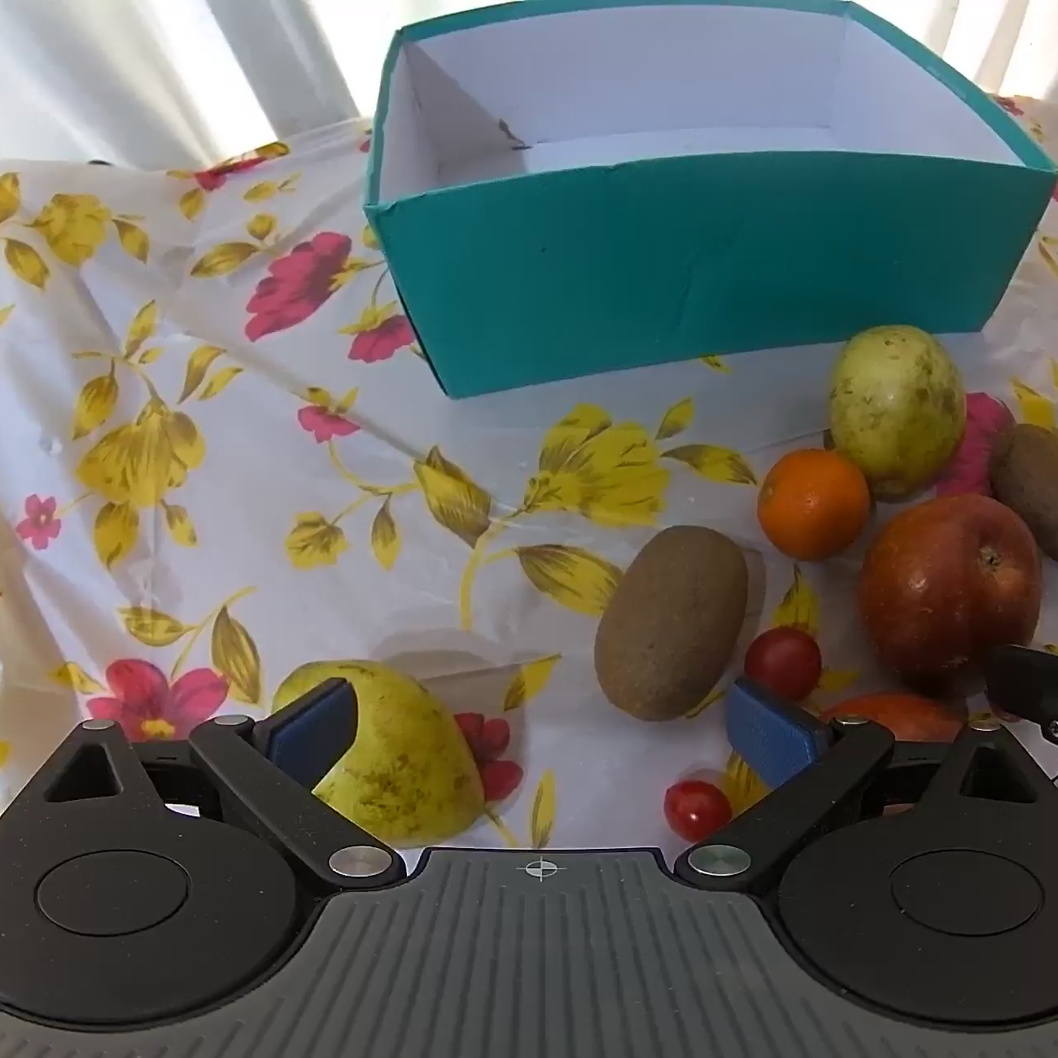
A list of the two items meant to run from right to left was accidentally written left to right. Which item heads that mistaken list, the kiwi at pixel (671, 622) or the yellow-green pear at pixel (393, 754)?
the yellow-green pear

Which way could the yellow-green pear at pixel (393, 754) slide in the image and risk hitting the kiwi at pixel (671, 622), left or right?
right

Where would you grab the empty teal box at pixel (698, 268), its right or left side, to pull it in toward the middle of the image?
left

